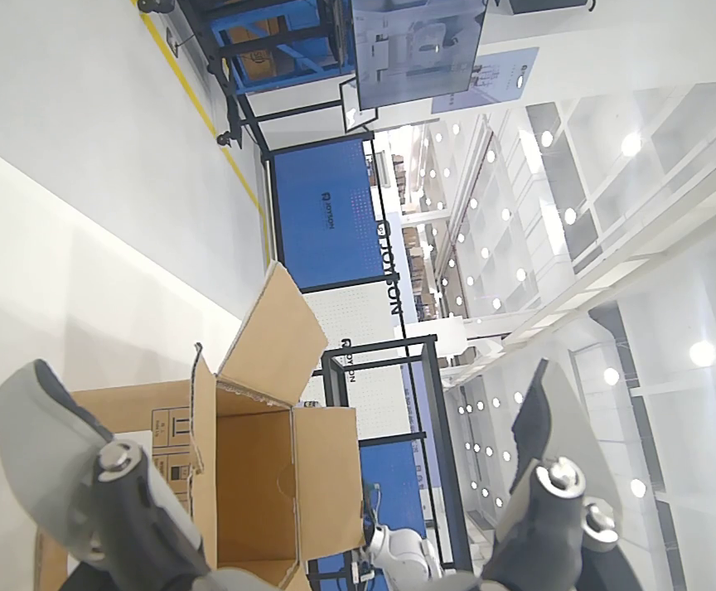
So how far away from us is the point at (362, 330) in this picture? Its depth is about 3.4 m.
farther from camera: the point at (262, 476) than the point at (683, 539)? Return a boolean. false
What's the range from the camera to the point at (657, 329)? 4.7 m or so.
Depth reading at the point at (658, 196)? Estimated at 4.5 m.
